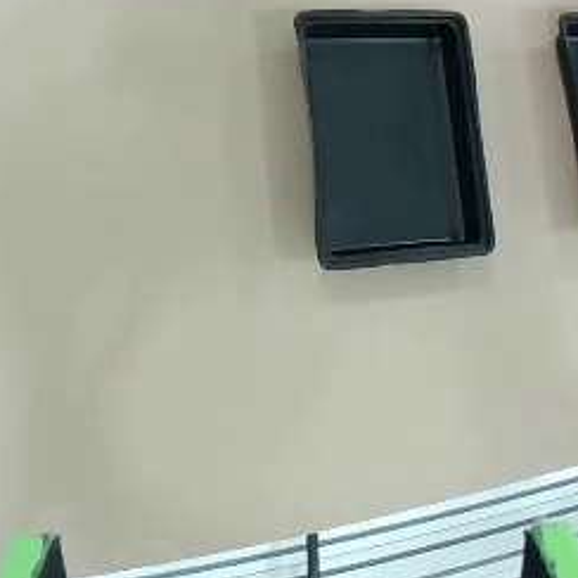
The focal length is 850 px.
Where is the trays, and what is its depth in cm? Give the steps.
Position in the image: (394, 136)
Opposite edges: (383, 12), (407, 262)
Span in the image = √((407 - 383)² + (262 - 12)²) = 251 px
Actual span ≈ 19.1 cm
Distance = focal length × actual span / span in the image = 850 × 19.1 / 251 = 64.7 cm
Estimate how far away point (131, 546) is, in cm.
59.1
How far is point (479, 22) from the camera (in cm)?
66.7
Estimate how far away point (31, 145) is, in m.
0.582
